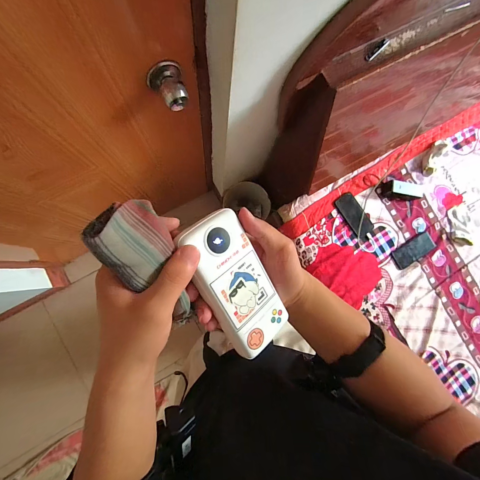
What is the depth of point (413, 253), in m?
0.940
